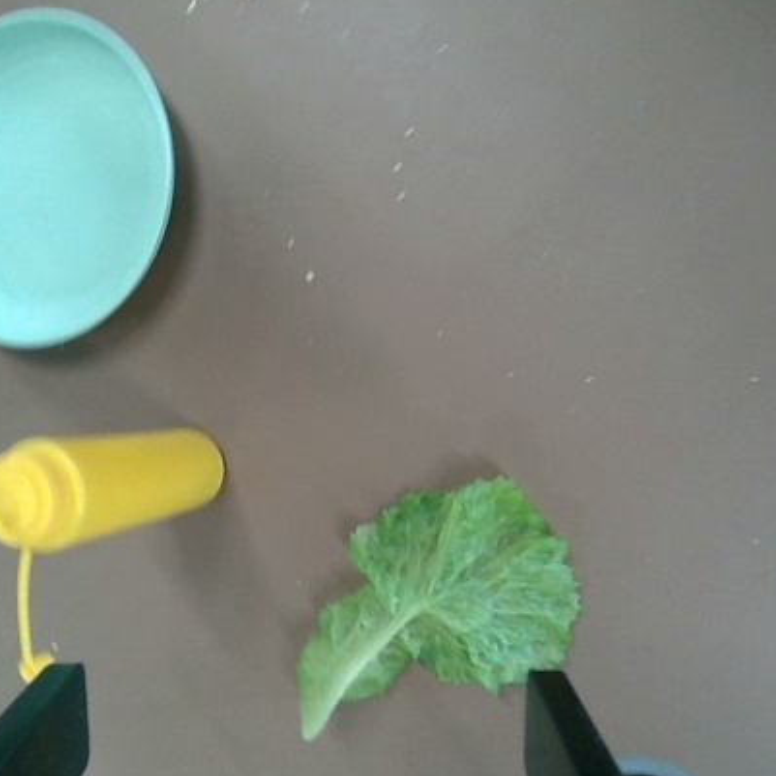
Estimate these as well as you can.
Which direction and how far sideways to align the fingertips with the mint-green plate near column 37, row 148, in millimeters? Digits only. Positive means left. +192
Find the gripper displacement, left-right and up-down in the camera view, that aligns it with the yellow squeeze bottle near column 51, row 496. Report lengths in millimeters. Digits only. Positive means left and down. +115, -9
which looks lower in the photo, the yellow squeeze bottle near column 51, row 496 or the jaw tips The jaw tips.
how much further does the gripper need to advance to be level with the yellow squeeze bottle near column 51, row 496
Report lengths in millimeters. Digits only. 145
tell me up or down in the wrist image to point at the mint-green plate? up
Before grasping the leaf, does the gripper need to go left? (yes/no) No.
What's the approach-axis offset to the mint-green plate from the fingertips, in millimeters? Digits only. 334
